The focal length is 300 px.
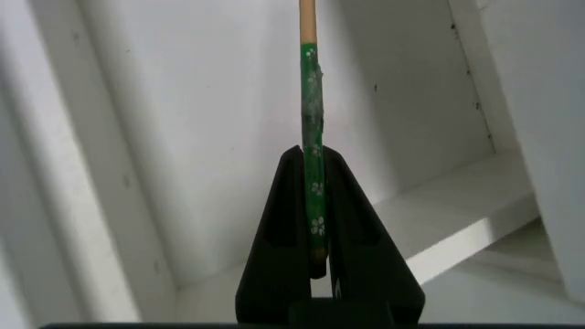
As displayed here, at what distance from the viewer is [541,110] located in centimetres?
15.0

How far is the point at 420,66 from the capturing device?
328mm

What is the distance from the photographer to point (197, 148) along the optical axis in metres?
0.27

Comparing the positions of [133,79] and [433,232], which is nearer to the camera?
[433,232]

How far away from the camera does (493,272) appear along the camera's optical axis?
20.9cm

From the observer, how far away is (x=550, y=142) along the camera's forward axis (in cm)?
15.1

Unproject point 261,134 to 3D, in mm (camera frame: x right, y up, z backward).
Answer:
(-28, 29, -284)

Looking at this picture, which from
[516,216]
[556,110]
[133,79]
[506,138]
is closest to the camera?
[556,110]

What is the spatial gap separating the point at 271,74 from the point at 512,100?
0.648ft

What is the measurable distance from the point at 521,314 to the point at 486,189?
0.09m

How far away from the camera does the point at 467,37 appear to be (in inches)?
13.60

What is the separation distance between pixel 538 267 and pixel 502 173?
10.5 cm

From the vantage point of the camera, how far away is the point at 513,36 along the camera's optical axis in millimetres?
149

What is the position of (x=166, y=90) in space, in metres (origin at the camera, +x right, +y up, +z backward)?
(-0.114, 0.068, -0.268)

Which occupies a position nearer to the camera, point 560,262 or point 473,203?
point 560,262

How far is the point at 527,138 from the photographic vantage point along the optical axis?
15.9 cm

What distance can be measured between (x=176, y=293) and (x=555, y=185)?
0.930ft
